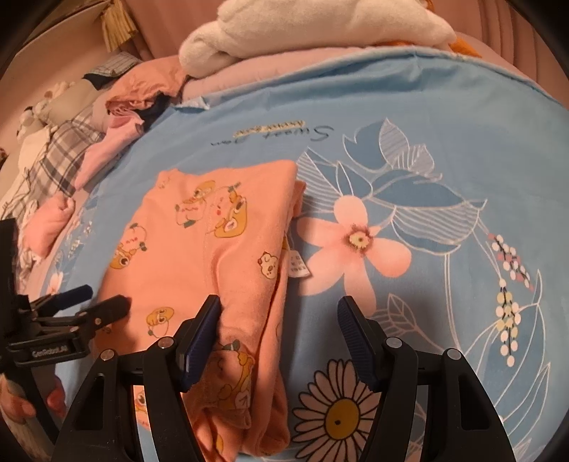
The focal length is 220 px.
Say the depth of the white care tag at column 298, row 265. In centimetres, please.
14.6 cm

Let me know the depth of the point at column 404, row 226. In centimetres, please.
13.7 cm

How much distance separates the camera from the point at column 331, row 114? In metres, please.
0.236 m

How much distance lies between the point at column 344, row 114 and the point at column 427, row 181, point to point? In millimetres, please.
142 mm

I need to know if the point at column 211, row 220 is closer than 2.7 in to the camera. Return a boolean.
false

